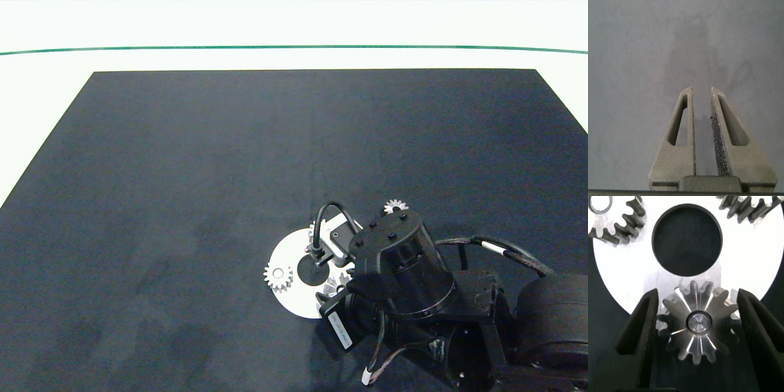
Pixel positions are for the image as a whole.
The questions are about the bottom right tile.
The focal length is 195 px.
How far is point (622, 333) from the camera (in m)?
0.086
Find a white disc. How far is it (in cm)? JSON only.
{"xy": [623, 262], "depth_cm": 14.1}
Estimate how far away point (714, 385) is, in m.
0.158
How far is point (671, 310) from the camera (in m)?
0.112
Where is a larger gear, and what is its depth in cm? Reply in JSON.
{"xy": [698, 328], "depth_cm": 10.8}
